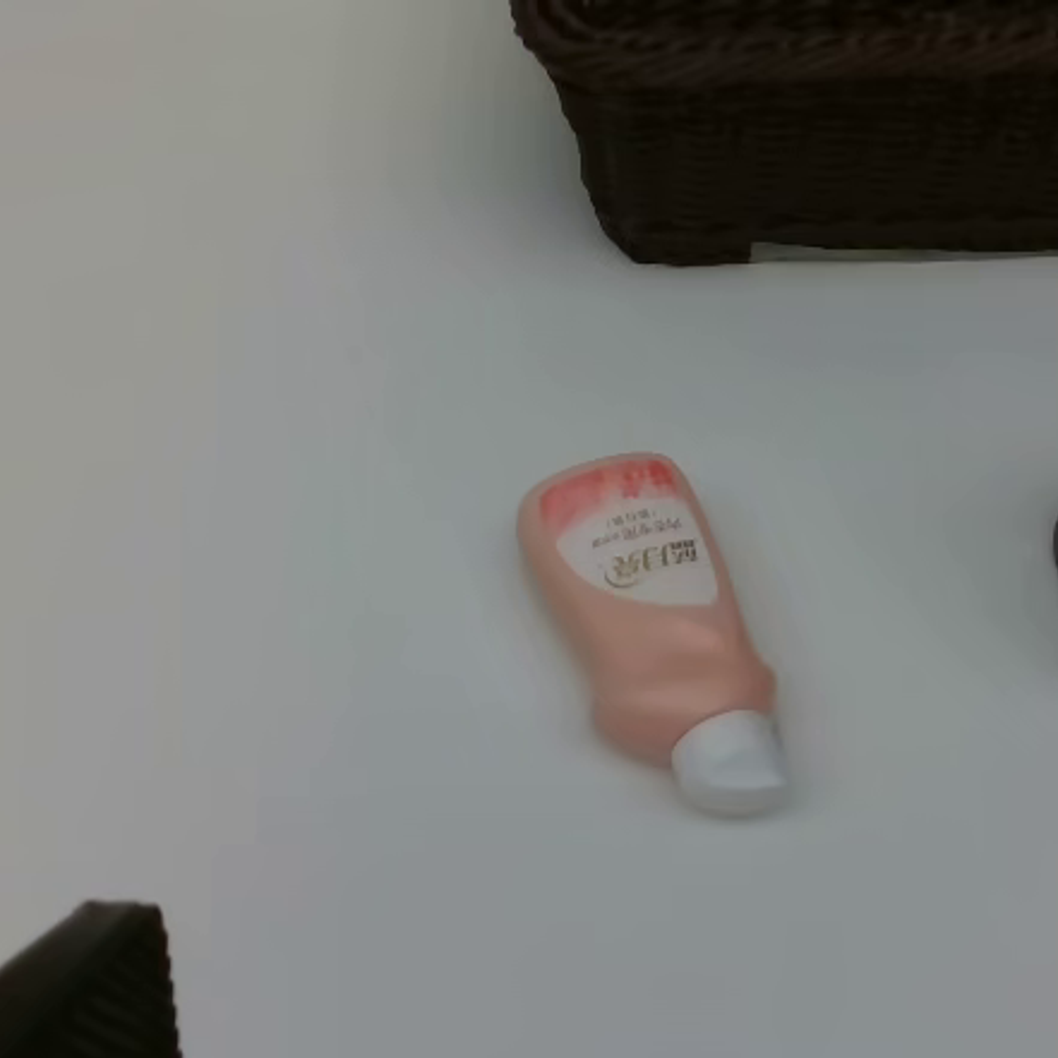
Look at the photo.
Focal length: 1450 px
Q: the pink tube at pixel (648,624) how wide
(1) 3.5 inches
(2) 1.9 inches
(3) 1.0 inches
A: 2
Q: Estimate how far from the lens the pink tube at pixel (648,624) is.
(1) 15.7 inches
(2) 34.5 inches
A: 1
